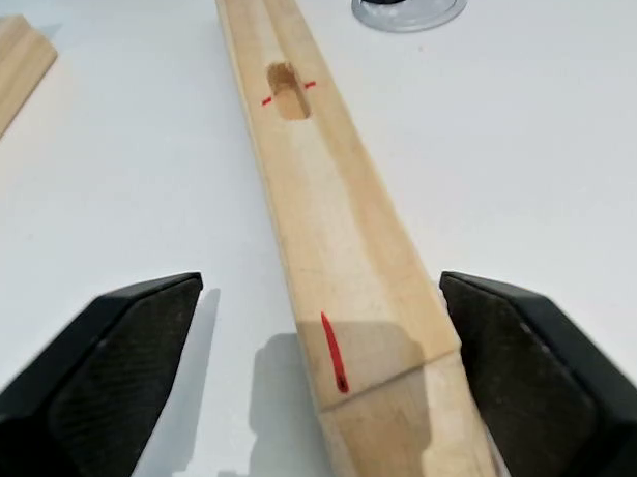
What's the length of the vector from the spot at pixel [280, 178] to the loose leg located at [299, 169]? ~0.3 inches
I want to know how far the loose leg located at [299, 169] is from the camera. ~4.1 inches
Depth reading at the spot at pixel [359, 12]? ~7.3 inches
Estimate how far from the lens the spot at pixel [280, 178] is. ~4.0 inches
